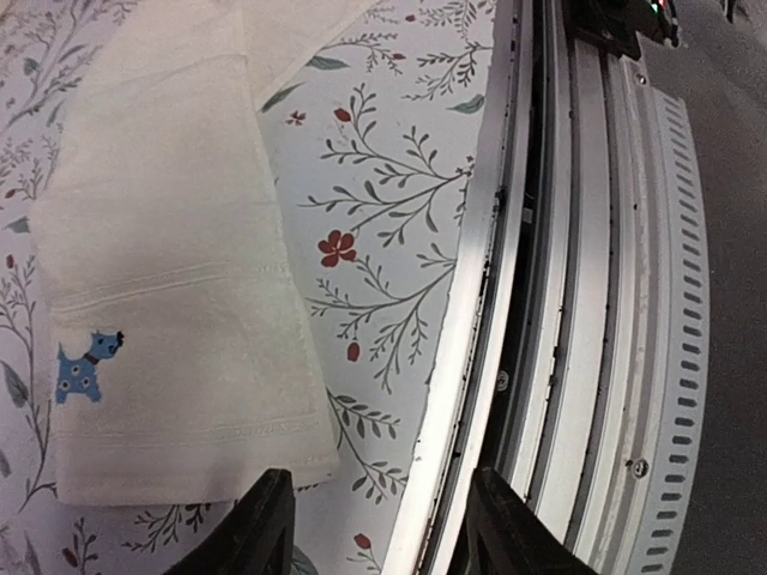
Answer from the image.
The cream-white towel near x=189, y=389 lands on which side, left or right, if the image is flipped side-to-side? right
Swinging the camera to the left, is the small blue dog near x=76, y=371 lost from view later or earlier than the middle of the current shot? later
